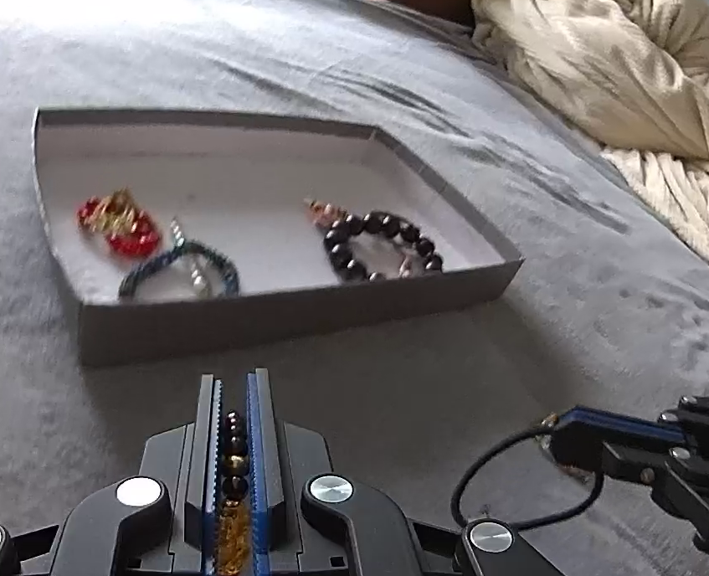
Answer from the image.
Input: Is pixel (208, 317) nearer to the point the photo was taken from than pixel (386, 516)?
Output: no
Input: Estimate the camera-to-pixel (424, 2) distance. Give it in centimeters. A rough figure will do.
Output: about 125 cm
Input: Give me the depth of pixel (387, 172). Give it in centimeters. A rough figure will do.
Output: about 45 cm
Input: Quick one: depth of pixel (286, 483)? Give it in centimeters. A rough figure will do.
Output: about 9 cm
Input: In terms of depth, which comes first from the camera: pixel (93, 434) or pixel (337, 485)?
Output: pixel (337, 485)
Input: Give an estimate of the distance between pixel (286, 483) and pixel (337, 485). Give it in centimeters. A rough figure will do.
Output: about 1 cm
